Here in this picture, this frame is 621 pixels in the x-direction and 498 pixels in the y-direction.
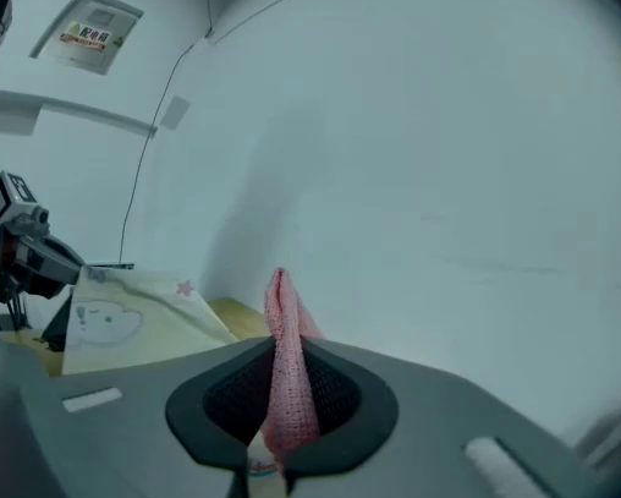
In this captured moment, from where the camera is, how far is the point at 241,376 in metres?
0.063

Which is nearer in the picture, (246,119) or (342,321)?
(342,321)

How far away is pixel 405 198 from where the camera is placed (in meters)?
0.326

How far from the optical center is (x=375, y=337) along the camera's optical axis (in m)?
0.341

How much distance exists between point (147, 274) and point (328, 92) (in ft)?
1.805

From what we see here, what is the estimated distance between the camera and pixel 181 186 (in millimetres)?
691

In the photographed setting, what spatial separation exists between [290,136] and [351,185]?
0.748ft

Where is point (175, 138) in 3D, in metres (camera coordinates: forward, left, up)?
(0.773, 0.737, 0.625)

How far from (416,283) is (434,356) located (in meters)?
0.146

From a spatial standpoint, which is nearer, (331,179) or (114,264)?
(331,179)

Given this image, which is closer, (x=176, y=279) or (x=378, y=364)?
(x=378, y=364)

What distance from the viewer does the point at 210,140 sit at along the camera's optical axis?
612 mm

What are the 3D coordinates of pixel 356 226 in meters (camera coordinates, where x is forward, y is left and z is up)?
(0.367, -0.092, 0.044)

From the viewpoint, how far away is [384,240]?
1.123ft

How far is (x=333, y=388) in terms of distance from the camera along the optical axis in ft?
0.218

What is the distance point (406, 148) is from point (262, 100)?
0.483 metres

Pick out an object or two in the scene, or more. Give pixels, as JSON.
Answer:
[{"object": "cloth", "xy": [287, 354]}]

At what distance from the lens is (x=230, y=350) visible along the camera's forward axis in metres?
0.077
